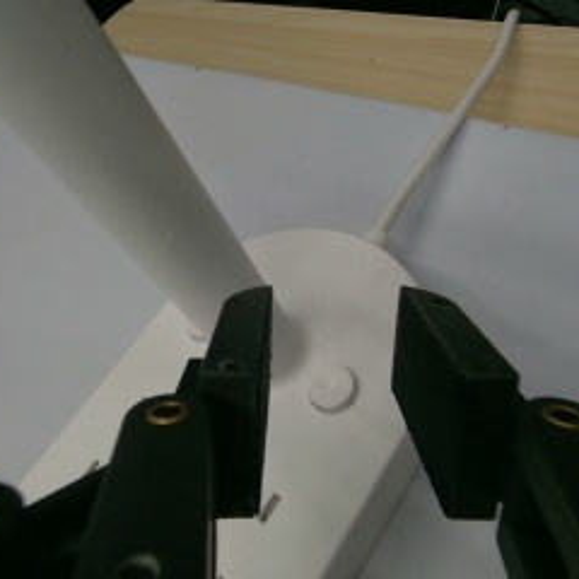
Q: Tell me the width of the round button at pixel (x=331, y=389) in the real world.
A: 1.3 centimeters
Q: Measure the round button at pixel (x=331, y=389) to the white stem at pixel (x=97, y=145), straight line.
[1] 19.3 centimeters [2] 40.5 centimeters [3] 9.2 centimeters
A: 3
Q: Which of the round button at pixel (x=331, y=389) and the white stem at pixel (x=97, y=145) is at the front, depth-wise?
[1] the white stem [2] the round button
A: 1
